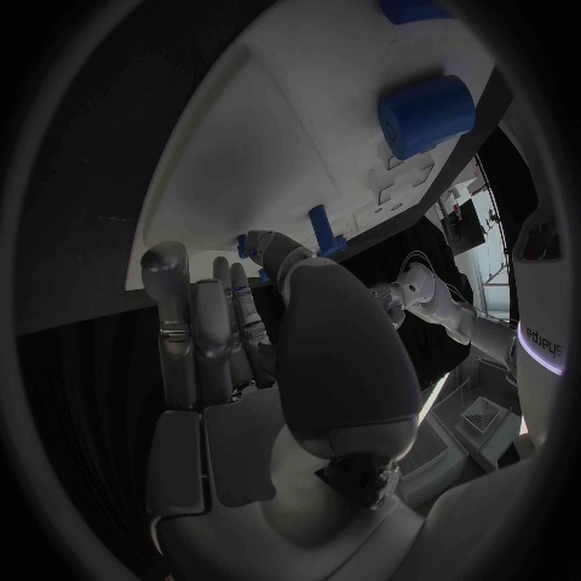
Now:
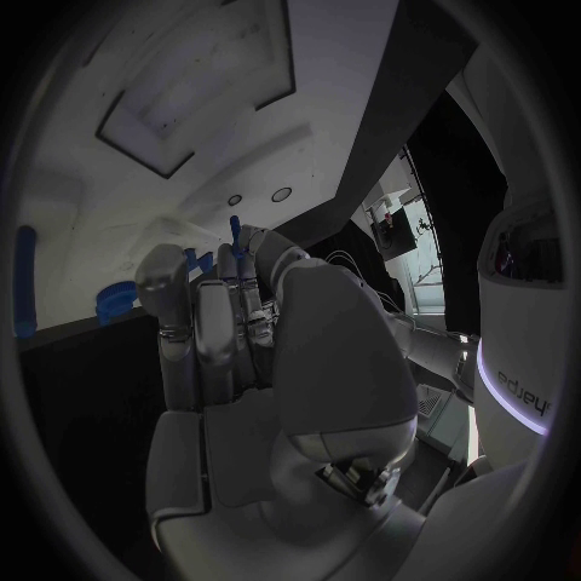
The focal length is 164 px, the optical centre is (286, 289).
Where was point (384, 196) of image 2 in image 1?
[451, 187]
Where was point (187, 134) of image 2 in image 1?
[393, 193]
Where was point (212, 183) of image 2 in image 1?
[376, 203]
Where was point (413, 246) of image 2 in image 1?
[482, 240]
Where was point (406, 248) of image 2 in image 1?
[475, 242]
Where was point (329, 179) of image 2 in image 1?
[419, 195]
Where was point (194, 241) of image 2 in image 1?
[346, 230]
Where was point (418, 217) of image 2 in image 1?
[487, 208]
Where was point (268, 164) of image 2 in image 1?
[399, 195]
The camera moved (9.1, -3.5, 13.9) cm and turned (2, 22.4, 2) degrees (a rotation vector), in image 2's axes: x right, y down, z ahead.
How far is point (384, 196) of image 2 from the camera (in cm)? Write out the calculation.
In image 1: (451, 187)
Lens distortion: too large to triangulate
Estimated depth ~ 130.8 cm
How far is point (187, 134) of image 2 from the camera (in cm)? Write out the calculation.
In image 1: (393, 193)
Lens distortion: too large to triangulate
Estimated depth ~ 4.7 cm
